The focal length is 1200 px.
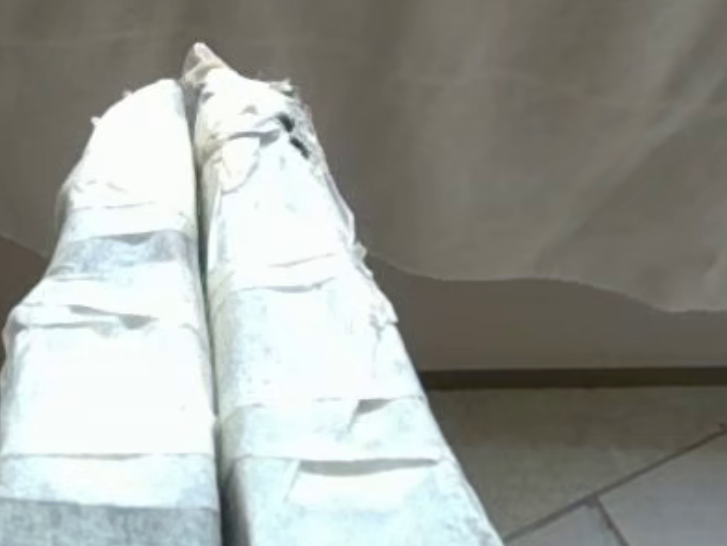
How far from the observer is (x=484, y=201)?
1.677 feet

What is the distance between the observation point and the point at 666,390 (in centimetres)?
78.3

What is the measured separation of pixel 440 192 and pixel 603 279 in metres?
0.117

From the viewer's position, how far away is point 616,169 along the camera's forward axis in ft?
1.667

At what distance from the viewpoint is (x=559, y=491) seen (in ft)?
2.433

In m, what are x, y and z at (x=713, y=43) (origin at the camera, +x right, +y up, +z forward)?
(0.118, 0.081, 0.445)

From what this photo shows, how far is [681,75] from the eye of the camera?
1.504ft

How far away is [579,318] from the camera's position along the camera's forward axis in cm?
66.3

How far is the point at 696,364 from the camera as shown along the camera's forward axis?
2.439 feet

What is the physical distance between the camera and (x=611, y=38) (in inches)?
17.10

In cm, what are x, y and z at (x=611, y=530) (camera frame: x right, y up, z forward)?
(13.3, -14.5, 73.5)

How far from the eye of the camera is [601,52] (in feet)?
1.449

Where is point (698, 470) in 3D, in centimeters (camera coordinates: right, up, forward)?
(18.7, -11.3, 76.2)
